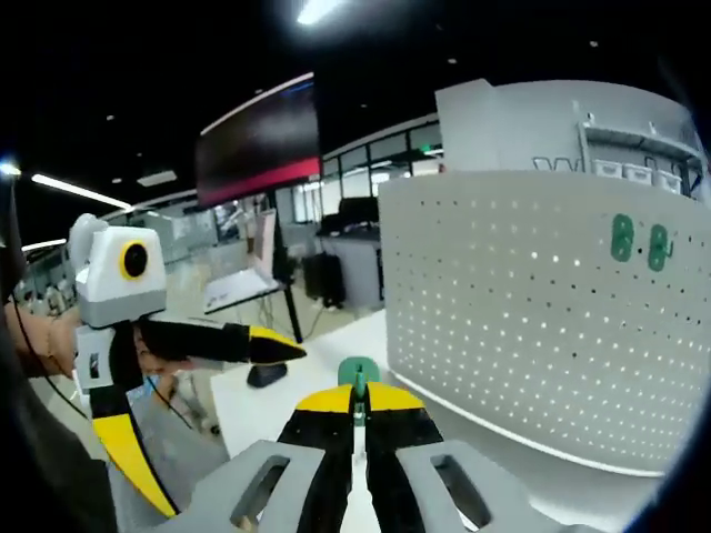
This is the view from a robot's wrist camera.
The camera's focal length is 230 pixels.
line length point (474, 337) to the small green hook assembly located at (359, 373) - 0.7 ft.
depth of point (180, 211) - 14.2 ft.
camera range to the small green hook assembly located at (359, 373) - 0.4 ft.
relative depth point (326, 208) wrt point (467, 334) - 17.1 ft.
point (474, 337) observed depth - 0.9 ft.
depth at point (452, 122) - 7.4 ft.
